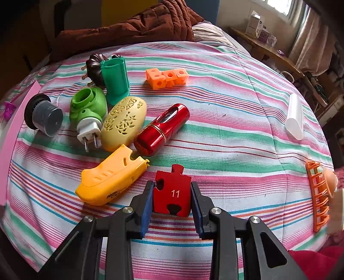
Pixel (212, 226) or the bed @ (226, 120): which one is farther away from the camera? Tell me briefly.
Probably the bed @ (226, 120).

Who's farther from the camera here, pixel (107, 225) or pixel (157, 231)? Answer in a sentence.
Pixel (157, 231) is farther.

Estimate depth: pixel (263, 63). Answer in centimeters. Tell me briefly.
Maybe 30.6cm.

